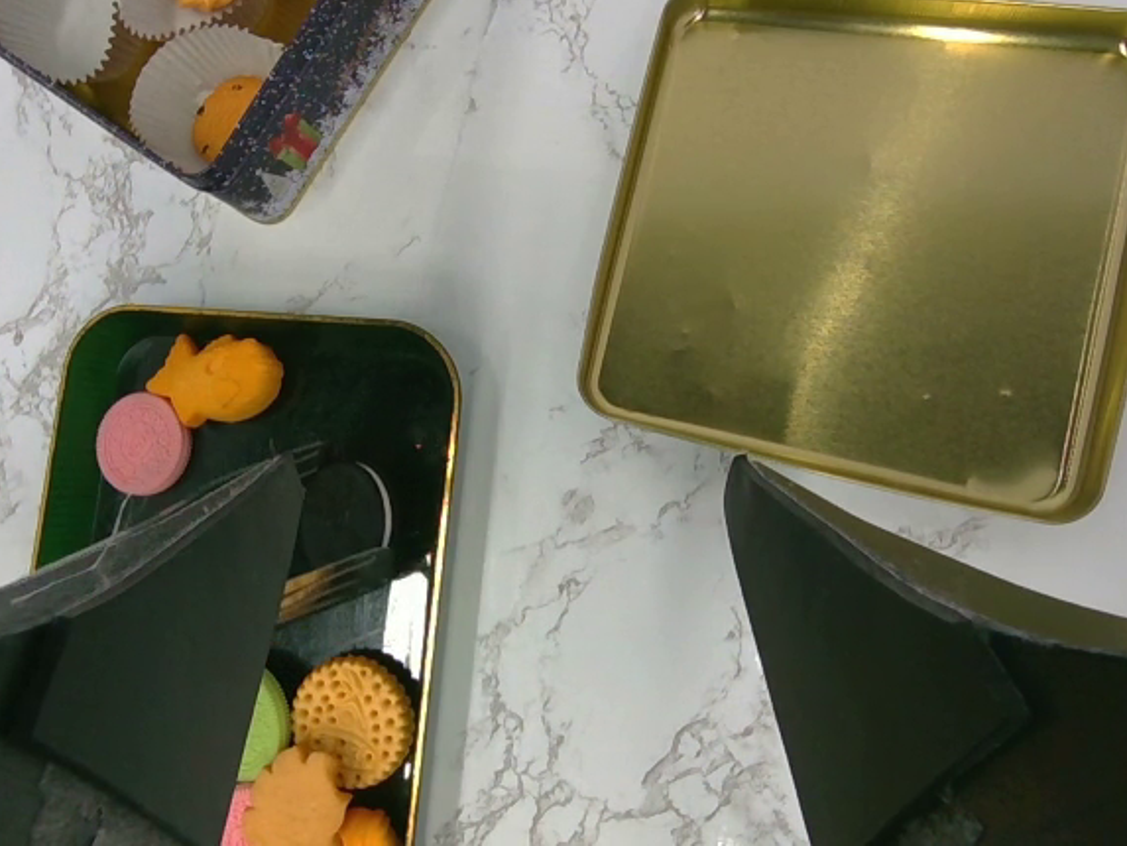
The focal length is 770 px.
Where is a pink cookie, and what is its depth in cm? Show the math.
Location: (142, 441)
Edge pixels: (143, 392), (143, 494)
Apparent size = 494 - 392 = 102 px
Real size ≈ 4.4 cm
Depth = focal length · real size / apparent size = 770 · 4.4 / 102 = 33.2 cm
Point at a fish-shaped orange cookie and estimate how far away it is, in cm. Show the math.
Location: (227, 382)
Edge pixels: (215, 341), (215, 420)
Apparent size = 420 - 341 = 79 px
Real size ≈ 3.3 cm
Depth = focal length · real size / apparent size = 770 · 3.3 / 79 = 32.2 cm
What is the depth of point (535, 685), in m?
0.289
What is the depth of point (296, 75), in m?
0.296
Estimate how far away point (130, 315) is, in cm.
33.0
